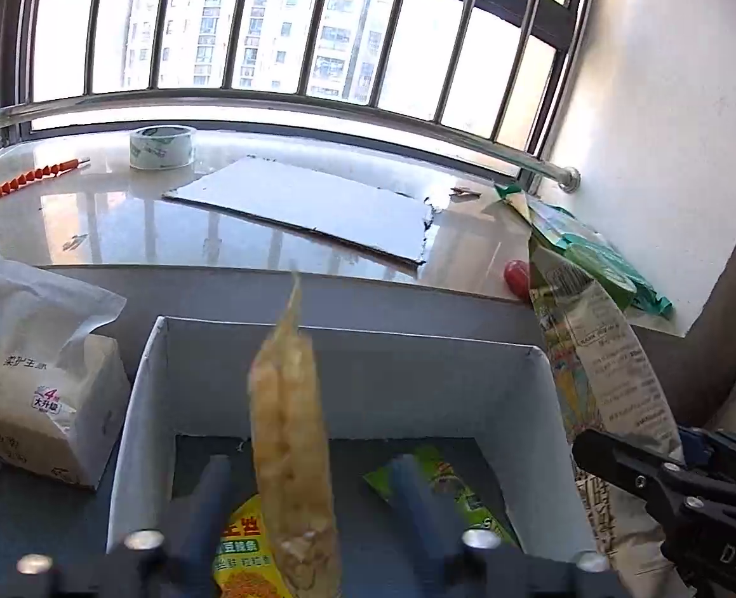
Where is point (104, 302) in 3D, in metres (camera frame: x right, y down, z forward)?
(-0.181, -0.004, 0.227)

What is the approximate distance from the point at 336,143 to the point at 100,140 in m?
0.461

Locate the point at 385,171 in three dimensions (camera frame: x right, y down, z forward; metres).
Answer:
(0.034, -0.218, 0.646)

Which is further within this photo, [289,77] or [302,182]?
[289,77]

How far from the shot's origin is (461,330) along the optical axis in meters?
0.367

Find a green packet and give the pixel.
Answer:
(443, 483)

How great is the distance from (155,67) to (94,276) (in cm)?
48.8

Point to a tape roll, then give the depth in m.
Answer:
(160, 146), 0.438 m

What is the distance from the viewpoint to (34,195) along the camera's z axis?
33.1 cm

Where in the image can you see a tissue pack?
(37, 394)

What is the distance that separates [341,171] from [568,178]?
56.0cm

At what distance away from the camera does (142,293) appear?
26.6 cm

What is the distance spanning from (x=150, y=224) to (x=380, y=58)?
1.673 ft

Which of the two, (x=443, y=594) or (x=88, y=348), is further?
(x=88, y=348)

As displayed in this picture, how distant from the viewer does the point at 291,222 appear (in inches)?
14.46

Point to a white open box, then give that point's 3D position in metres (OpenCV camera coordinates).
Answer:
(145, 407), at (-0.117, 0.054, 0.176)

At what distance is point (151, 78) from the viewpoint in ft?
1.699

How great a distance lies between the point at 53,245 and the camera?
256 millimetres

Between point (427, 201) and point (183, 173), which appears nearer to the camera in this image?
point (183, 173)

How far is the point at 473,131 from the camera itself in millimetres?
724

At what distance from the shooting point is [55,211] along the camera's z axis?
306 millimetres
